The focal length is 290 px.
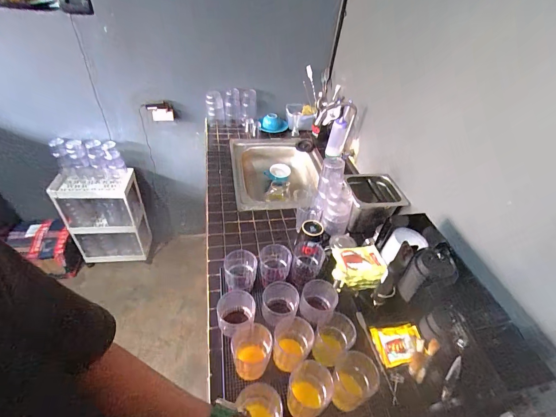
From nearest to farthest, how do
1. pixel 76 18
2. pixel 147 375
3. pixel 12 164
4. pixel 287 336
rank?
pixel 147 375
pixel 287 336
pixel 76 18
pixel 12 164

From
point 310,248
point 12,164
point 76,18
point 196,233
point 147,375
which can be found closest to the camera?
point 147,375

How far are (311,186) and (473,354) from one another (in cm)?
90.8

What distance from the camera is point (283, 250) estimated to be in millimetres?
745

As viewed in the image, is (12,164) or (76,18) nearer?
(76,18)

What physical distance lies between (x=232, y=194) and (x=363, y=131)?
0.617 m

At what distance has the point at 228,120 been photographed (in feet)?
5.163

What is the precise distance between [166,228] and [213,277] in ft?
4.413

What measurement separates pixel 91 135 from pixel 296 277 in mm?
1585

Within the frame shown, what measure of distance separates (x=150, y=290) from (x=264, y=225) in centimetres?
117.1

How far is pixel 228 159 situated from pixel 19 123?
1428 mm

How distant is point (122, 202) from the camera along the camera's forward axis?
5.208ft

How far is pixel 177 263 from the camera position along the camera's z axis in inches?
75.33

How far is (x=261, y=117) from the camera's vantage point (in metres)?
1.565

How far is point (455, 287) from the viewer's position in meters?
0.603

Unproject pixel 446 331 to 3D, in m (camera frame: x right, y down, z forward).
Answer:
(0.349, 0.254, 0.602)

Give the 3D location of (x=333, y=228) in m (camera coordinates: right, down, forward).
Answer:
(0.176, 0.062, 0.924)

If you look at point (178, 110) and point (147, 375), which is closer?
point (147, 375)

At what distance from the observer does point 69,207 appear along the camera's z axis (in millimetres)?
1614

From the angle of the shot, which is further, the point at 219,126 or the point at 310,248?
the point at 219,126

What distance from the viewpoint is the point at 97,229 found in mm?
1700

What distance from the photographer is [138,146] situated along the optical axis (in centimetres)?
163.1

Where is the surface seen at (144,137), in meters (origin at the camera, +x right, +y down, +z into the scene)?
(-0.732, -0.391, 1.590)
